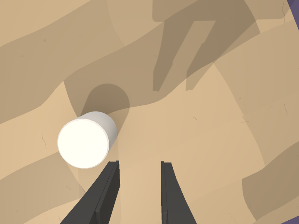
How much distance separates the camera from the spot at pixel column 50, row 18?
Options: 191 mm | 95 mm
191 mm

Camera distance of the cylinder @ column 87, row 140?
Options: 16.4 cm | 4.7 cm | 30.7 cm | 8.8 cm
16.4 cm

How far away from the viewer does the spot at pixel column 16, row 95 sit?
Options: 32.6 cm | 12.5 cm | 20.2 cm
20.2 cm

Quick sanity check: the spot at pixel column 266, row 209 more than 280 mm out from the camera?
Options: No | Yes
No

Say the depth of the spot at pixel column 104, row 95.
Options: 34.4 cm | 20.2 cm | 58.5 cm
20.2 cm

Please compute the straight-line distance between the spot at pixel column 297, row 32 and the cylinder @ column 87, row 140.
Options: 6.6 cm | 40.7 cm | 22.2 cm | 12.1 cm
22.2 cm

